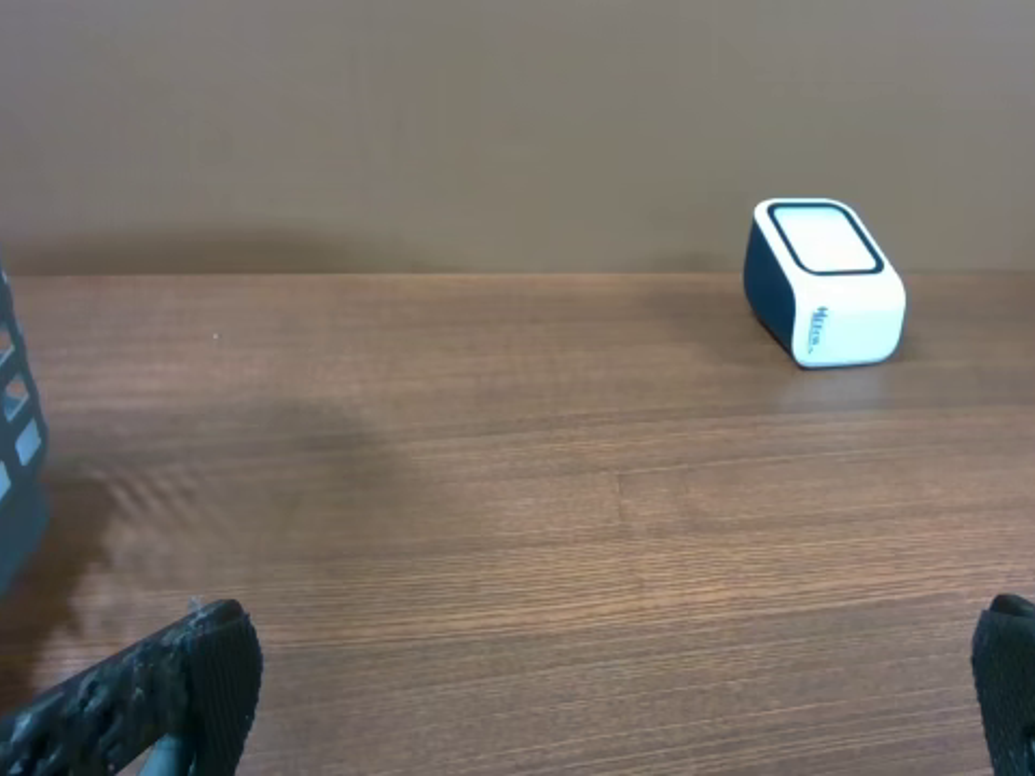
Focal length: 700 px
the white barcode scanner width (real) = 114 mm
